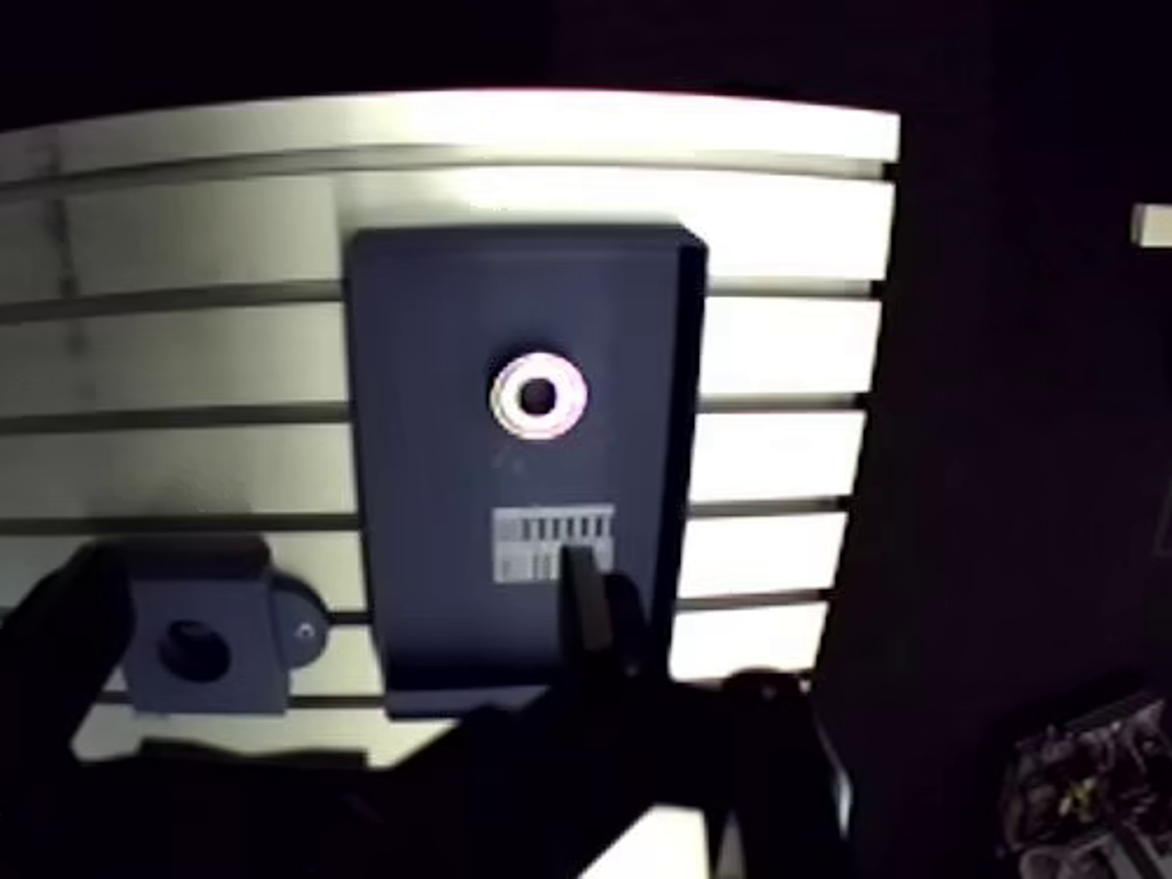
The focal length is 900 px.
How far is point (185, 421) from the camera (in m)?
0.354
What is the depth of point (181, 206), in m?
0.311
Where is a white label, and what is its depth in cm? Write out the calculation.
Position in the image: (532, 529)
Opposite edges: (495, 546), (614, 542)
Size in pixels = √((614 − 495)² + (546 − 542)²) = 119 px
Actual size ≈ 5.0 cm
Depth = focal length × actual size ÷ size in pixels = 900 × 5.0 ÷ 119 = 37.8 cm
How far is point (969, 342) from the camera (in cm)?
135.9
